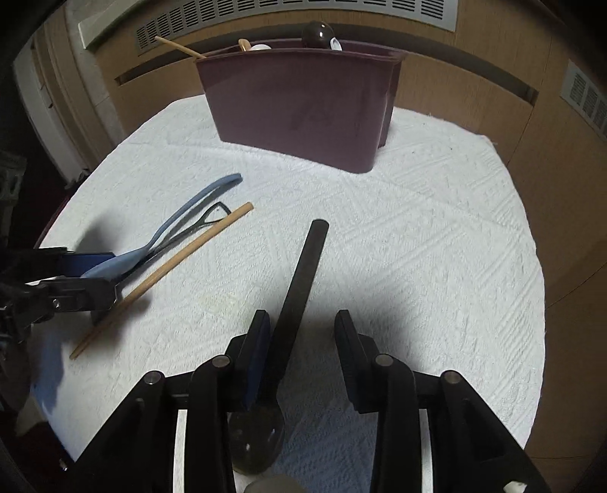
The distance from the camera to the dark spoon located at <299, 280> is 5.5 in.
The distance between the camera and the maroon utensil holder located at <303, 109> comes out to 6.3 in.
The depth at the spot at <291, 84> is 5.6 in.
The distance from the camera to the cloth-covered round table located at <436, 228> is 6.1 in.
